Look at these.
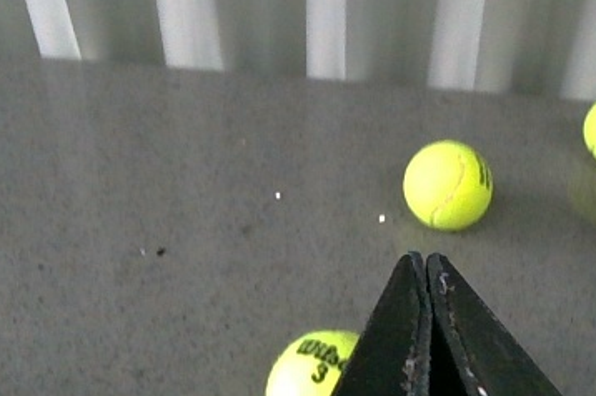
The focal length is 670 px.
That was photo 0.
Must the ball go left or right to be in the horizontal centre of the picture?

Left

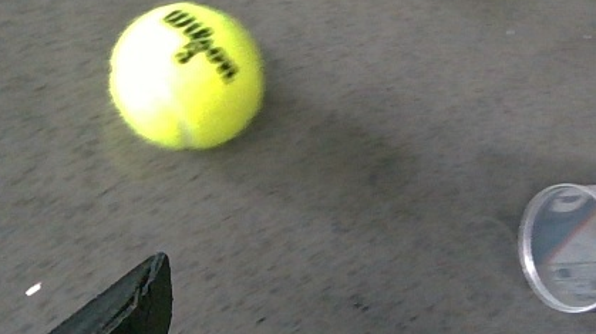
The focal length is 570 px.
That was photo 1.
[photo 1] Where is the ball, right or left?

Left

